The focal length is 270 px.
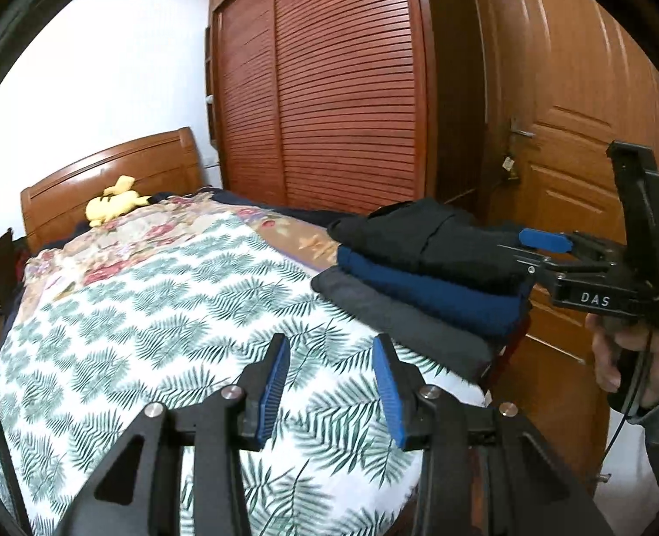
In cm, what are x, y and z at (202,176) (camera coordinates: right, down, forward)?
(-102.9, -73.8, 190.4)

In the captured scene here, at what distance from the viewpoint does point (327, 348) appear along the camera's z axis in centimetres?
46.4

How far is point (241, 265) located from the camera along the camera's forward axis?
0.74 m

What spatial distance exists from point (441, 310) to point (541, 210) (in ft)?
3.09

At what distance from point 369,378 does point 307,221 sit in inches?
23.94

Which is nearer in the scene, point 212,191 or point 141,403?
point 141,403

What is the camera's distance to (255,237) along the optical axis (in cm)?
84.6

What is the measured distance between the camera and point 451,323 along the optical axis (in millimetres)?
364

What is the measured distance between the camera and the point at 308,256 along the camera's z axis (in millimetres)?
733

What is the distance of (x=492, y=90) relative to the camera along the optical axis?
2.584 feet

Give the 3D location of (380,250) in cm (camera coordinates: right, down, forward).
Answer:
(8.4, -2.9, 43.5)

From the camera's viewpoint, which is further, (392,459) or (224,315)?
(224,315)

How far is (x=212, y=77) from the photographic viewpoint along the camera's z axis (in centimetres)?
128.6

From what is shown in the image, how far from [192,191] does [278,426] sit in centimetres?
190.3

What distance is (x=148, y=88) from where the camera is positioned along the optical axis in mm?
1293

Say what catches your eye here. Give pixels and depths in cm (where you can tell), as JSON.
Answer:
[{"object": "wooden door", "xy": [574, 126]}, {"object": "bed", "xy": [131, 314], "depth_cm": 57.3}, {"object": "louvred wardrobe", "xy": [335, 92], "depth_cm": 77.5}]

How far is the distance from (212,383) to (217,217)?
2.584ft
